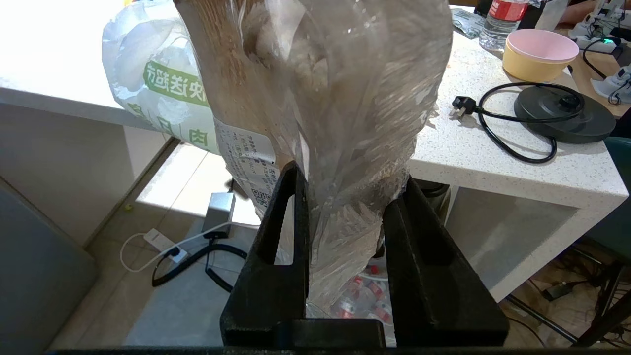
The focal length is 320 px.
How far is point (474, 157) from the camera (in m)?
0.451
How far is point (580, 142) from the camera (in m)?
0.463
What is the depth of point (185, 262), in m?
1.199
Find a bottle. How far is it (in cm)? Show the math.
Position in the image: (498, 17)
Edge pixels: (486, 16), (516, 28)
Span in the image = √((516 − 486)² + (28 − 16)²) = 32 px
True span ≈ 6.1 cm
Depth = focal length × true span / span in the image = 320 × 6.1 / 32 = 61.0 cm
